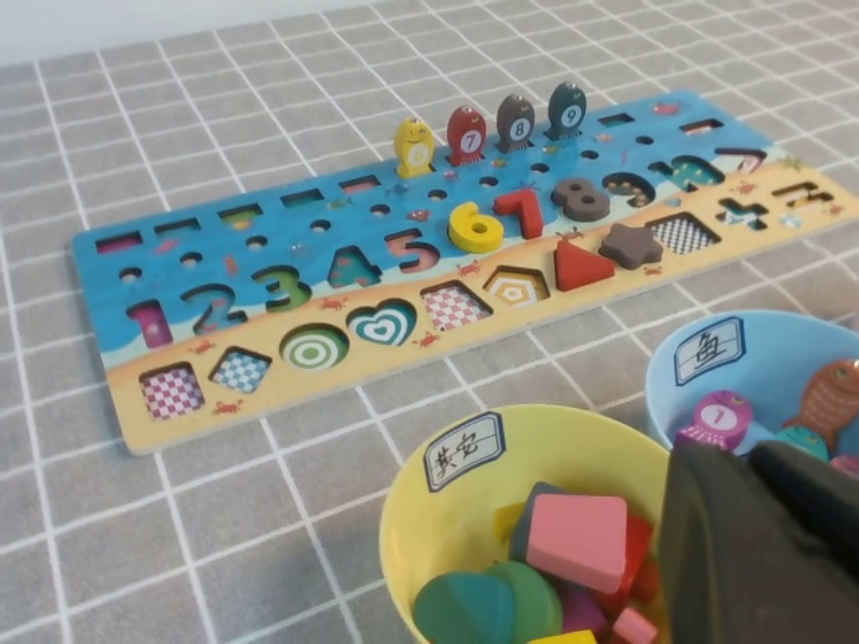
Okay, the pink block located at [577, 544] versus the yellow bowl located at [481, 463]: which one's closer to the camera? I'd say the pink block.
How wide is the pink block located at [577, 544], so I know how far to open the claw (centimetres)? My estimate is 3.3 cm.
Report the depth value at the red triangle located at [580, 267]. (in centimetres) Around 46.4 cm.
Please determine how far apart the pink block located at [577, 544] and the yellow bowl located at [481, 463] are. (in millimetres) approx 61 mm
